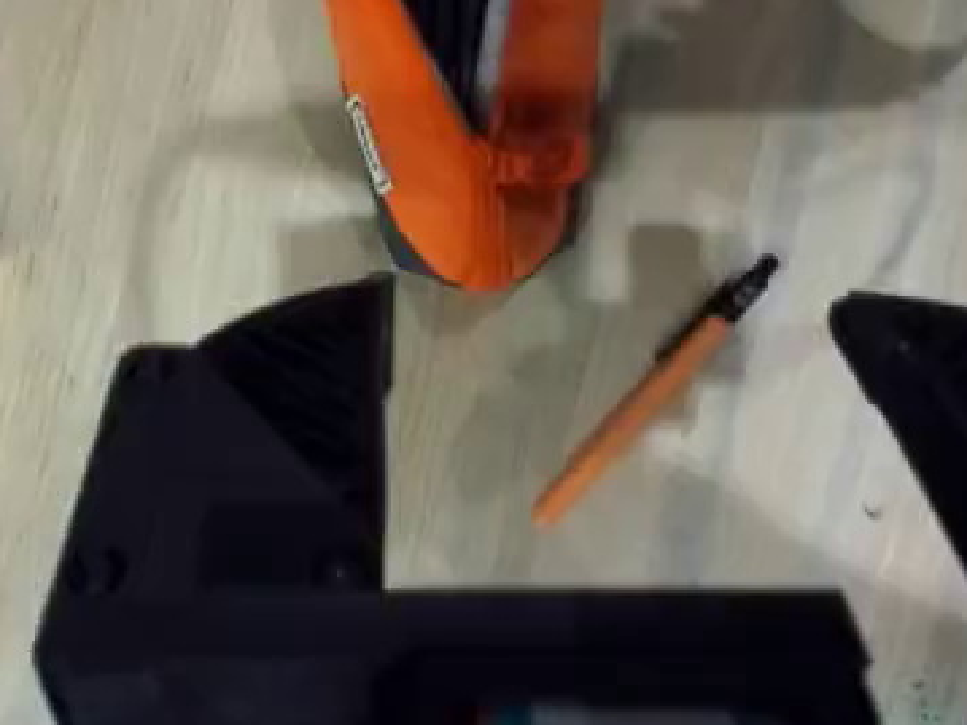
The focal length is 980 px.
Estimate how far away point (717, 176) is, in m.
0.410
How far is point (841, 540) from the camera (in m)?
0.412
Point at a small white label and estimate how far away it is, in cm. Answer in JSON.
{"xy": [356, 106], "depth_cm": 35.2}
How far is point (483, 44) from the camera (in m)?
0.339
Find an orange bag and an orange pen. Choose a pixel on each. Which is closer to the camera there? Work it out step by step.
Orange bag: pixel (475, 187), depth ≈ 32.4 cm
Orange pen: pixel (685, 359), depth ≈ 40.3 cm
Compare the depths: 32.4 < 40.3
Closer: orange bag
